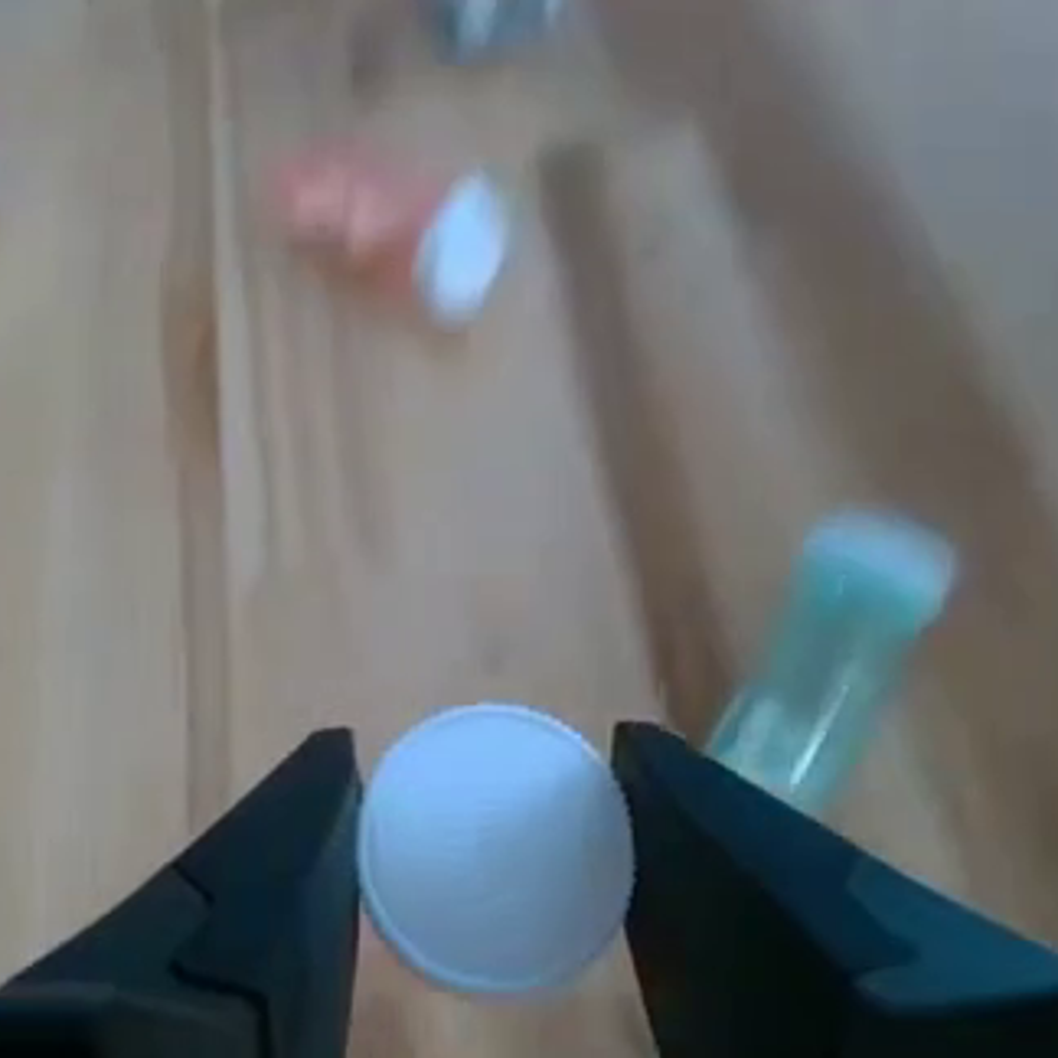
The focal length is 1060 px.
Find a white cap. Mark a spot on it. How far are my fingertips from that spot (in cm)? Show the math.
Where the fingertips would meet: pixel (494, 770), depth ≈ 10.9 cm
White cap: pixel (491, 821), depth ≈ 9.3 cm
Forward = object depth - fingertip depth = 9.3 - 10.9 = -1.6 cm
Right of the fingertips ≈ -0.2 cm
Down from the fingertips ≈ 0.2 cm
Distance = sqrt(forward^2 + right^2 + down^2) = sqrt((-1.6)^2 + (-0.2)^2 + 0.2^2) = 1.6 cm
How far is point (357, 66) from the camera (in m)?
0.32
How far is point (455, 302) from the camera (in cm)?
26.5
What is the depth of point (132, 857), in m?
0.22
